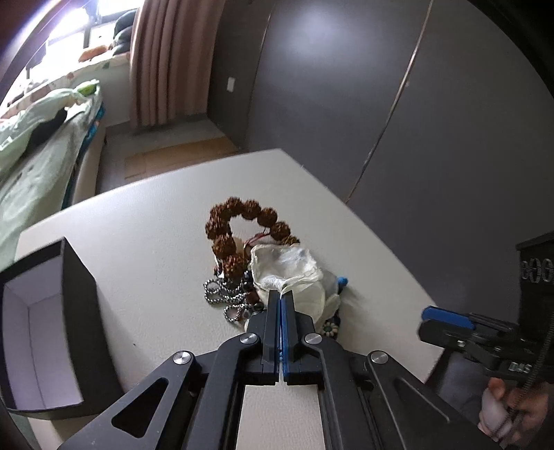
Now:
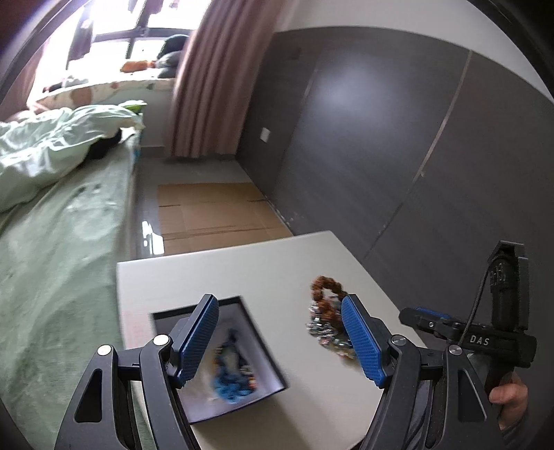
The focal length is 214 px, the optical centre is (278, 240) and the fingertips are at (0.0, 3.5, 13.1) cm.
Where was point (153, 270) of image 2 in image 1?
[52, 228]
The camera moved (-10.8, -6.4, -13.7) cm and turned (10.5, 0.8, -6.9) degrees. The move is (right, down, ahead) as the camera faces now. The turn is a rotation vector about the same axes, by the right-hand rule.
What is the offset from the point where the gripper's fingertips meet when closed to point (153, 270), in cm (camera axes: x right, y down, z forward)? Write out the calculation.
Same point in image 1: (52, 228)
Lens distortion: too large to triangulate
Estimated depth ~ 27.2 cm
Right of the camera ~ -18.2 cm
Down from the camera ~ 4.3 cm
From the fingertips = (right, down, depth) - fingertips = (-18.2, 4.3, 27.2) - (0.0, 3.5, 13.1) = (-18.2, 0.8, 14.1) cm
Would the fingertips close on that exact spot? no
